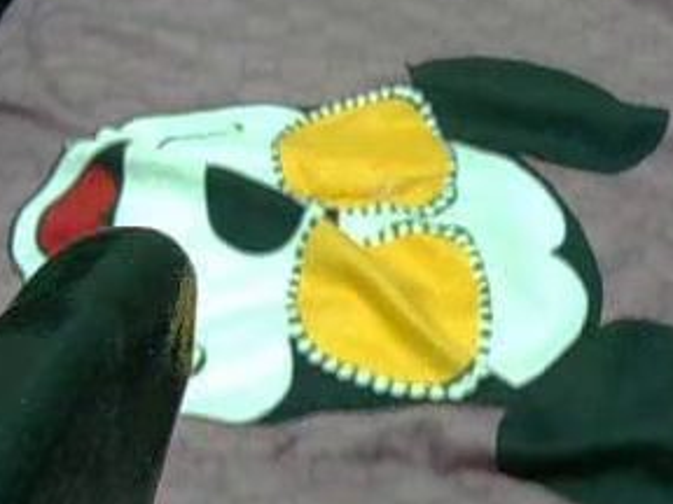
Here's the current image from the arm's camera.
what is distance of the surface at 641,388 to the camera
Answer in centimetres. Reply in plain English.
Estimated at 26.2 cm.

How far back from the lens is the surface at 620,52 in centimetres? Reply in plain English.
The surface at 620,52 sits about 43.5 cm away.

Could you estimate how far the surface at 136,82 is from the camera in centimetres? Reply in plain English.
About 39.5 cm.

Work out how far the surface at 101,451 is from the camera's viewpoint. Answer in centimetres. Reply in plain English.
Its depth is about 7.7 cm.

